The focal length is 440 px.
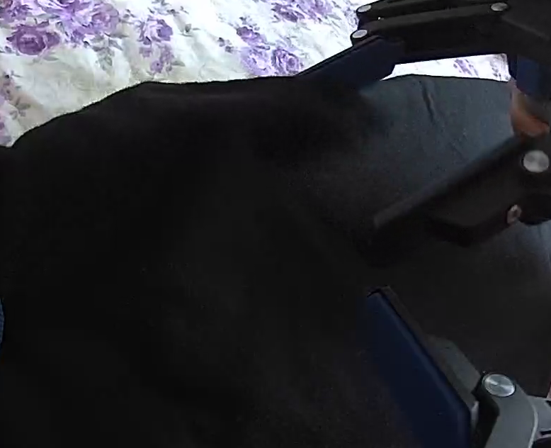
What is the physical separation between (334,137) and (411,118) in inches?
2.77

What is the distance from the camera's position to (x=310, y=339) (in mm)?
135

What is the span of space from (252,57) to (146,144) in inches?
4.04

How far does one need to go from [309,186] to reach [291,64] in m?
0.090

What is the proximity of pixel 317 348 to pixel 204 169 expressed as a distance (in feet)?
0.224

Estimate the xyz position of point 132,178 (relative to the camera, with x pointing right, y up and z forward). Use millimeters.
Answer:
(-41, 13, 121)

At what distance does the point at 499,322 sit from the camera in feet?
0.629

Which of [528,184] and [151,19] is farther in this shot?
[151,19]

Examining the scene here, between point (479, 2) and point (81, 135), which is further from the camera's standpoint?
point (479, 2)

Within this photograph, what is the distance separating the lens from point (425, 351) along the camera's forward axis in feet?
0.282

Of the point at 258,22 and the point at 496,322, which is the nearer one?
the point at 496,322

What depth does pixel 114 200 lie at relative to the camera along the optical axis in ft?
0.378

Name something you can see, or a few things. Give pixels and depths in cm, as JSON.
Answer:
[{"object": "black pants", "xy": [158, 246], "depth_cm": 11.9}]

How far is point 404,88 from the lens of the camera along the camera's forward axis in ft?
0.782

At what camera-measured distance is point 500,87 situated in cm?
34.3

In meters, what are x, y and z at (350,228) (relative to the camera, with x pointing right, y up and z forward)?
(0.029, -0.002, 0.165)

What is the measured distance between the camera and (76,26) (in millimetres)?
160

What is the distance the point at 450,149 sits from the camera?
0.773ft
